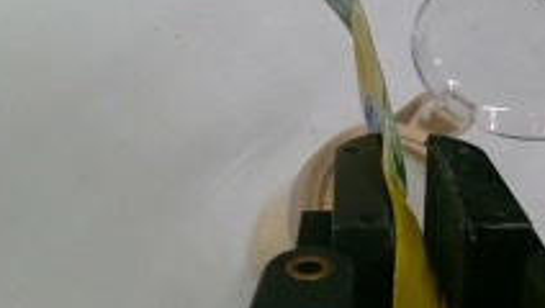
What's the camera depth reading for the point at (386, 198) in centimetres?
Answer:
9.1
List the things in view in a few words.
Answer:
Black gripper jaws, yellow strip-like item, round beige object, clear round lid, white surface
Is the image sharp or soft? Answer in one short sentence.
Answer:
The image is somewhat soft and grainy.
For this image, determine the depth of the point at pixel (312, 193). [centimetres]
Answer:
21.3
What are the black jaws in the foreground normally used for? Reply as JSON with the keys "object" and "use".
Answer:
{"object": "gripper jaws", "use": "grasping and holding objects"}
